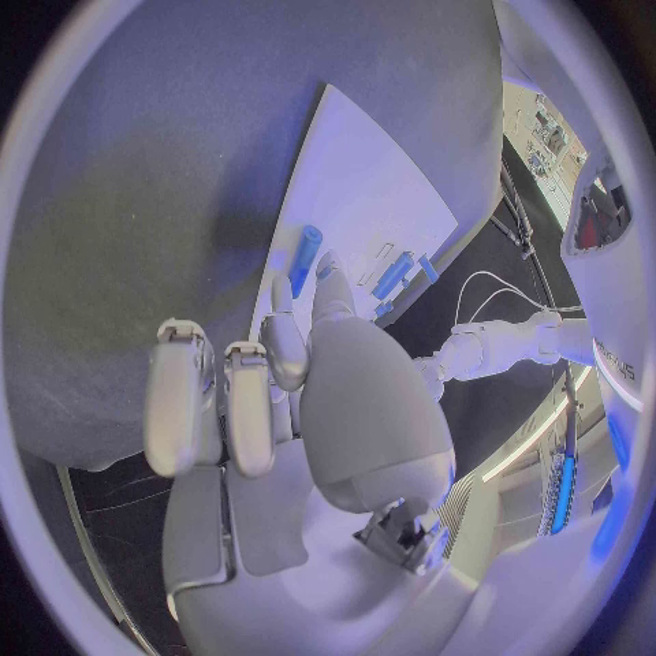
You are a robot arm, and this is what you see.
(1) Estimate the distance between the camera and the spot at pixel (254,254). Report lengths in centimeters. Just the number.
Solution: 11.4
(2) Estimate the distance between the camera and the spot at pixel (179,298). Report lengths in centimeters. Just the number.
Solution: 9.8
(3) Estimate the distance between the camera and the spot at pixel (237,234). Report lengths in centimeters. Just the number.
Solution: 9.4
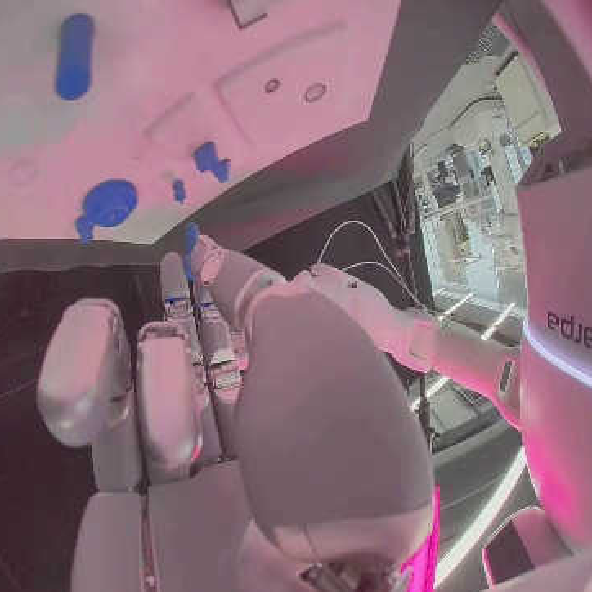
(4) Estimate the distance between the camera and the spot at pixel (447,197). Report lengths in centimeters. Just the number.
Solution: 277.1
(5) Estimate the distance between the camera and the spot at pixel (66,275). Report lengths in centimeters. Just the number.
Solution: 49.0
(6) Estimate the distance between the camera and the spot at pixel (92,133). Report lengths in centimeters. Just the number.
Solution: 10.2
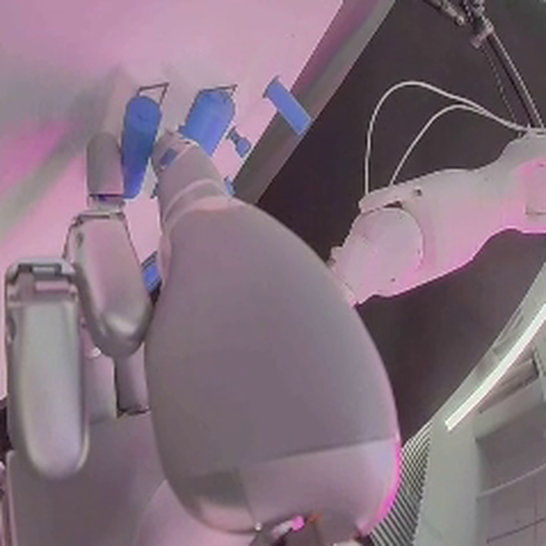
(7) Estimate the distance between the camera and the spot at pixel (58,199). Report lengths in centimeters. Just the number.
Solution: 11.9
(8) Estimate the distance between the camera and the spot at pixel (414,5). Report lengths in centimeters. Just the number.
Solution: 56.8
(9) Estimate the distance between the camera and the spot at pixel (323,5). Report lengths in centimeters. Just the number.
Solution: 23.3
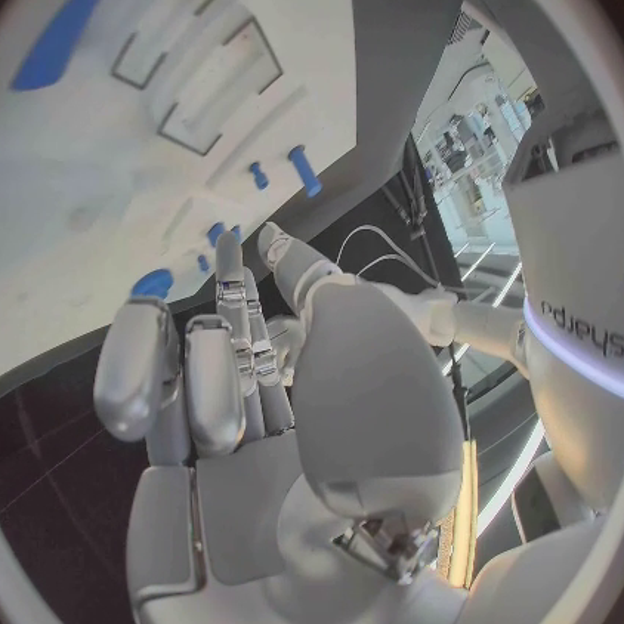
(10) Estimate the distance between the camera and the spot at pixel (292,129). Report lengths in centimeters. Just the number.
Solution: 15.4
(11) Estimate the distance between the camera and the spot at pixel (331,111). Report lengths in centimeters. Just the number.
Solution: 16.2
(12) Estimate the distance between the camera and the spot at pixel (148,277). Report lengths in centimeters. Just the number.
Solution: 19.1
